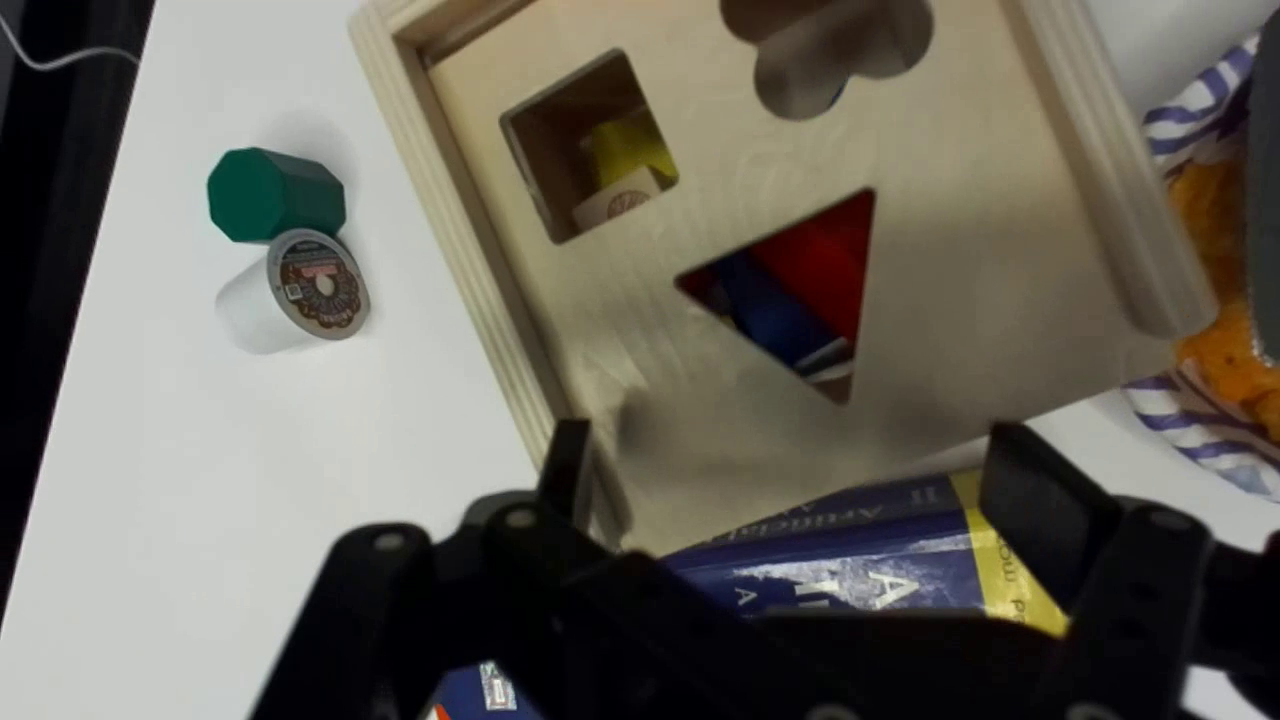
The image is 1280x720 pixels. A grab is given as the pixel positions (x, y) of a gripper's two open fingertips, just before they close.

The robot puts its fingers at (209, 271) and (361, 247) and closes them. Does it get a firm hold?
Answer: Yes

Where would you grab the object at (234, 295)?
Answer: [[222, 270], [344, 238]]

